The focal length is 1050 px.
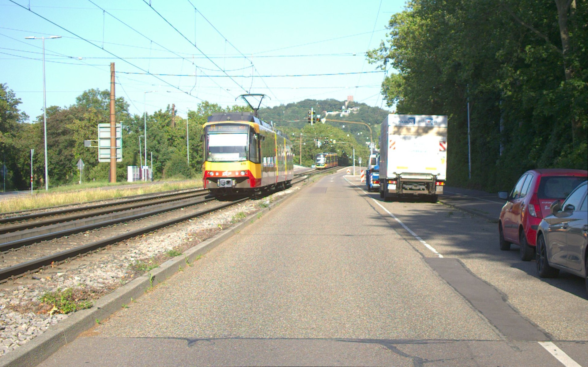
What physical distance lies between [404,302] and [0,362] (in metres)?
5.47

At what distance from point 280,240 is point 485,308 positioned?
33.0ft

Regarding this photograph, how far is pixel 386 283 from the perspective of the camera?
13.7 m

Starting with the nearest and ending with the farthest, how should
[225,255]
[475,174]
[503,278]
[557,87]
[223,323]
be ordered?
[223,323]
[503,278]
[225,255]
[557,87]
[475,174]

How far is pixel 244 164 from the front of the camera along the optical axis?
44781 mm

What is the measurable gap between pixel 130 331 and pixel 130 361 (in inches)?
52.7

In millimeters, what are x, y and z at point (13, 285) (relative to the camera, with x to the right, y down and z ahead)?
(-3400, 1288, 12827)

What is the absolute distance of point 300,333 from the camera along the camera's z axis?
949 centimetres

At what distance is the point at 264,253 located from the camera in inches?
714

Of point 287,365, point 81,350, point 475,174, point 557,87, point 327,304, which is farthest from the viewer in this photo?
point 475,174

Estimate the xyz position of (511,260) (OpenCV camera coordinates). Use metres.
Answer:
(3.68, 1.35, 17.61)

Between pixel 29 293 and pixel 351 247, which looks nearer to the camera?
pixel 29 293

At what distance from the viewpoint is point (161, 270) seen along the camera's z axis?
13758 mm

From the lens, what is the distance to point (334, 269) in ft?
51.1

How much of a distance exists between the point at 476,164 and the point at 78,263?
56930mm

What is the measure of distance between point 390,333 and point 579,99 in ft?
98.3

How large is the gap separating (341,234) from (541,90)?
2209 cm

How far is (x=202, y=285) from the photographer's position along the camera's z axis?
523 inches

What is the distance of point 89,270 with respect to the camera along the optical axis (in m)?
14.5

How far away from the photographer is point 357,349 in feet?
28.4

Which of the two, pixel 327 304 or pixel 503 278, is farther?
pixel 503 278

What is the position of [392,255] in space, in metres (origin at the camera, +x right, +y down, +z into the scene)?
(1.75, 1.30, 18.24)

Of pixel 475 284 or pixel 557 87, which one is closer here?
pixel 475 284
